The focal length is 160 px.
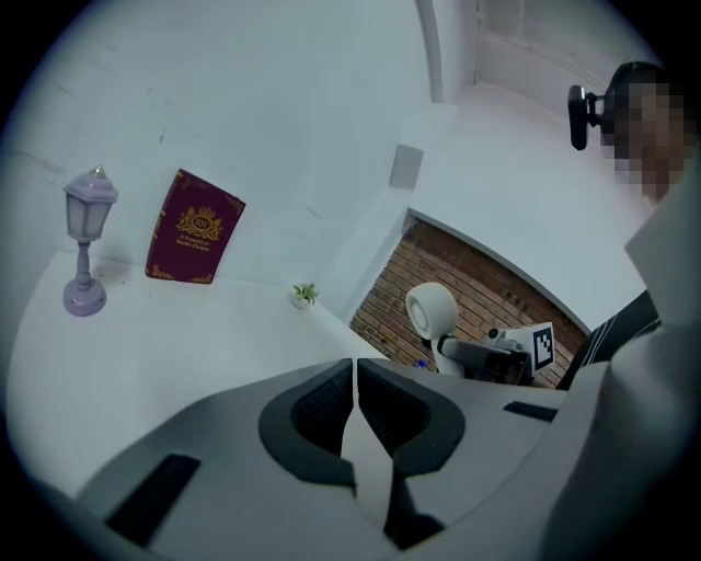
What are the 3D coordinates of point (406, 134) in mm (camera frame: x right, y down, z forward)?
(285, -742, 654)

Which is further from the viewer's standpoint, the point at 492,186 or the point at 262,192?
the point at 492,186

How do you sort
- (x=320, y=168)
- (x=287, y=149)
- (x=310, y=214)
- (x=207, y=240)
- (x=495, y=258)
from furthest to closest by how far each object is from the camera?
(x=495, y=258)
(x=310, y=214)
(x=320, y=168)
(x=287, y=149)
(x=207, y=240)

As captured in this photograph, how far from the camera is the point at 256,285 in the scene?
1.637 ft

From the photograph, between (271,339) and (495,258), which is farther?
(495,258)

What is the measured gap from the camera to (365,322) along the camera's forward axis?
1012 millimetres

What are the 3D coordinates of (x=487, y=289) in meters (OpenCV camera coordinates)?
(0.766, 0.056, 0.767)

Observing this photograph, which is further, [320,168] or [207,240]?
[320,168]

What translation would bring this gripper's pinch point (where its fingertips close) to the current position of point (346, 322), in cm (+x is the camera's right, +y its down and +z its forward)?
(-3.4, 21.8, 91.4)

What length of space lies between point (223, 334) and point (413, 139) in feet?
3.423

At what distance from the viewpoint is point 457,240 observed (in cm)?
86.1

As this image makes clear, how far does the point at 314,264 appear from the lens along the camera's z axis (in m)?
0.720

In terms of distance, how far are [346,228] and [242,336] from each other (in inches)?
24.75

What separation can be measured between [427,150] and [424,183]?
191mm

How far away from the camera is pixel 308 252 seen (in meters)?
0.645

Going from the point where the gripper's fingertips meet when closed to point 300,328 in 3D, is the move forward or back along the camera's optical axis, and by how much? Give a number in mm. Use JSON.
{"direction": "forward", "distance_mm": 333}

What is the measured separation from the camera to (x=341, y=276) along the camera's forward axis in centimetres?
87.3

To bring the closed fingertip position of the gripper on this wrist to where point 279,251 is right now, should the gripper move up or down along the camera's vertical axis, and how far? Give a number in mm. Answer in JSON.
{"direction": "up", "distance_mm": 149}

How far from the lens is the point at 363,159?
0.576 meters

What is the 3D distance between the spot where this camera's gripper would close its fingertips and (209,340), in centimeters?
27.9

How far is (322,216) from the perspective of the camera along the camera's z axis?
23.50 inches

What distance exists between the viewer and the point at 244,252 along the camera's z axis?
421 millimetres

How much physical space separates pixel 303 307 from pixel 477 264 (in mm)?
932

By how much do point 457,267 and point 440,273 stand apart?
10.1cm

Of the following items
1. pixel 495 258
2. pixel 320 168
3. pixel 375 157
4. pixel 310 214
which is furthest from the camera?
pixel 495 258

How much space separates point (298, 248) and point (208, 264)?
0.317 m

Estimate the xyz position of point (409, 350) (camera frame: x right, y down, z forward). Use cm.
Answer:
(34.0, 41.0, 89.2)
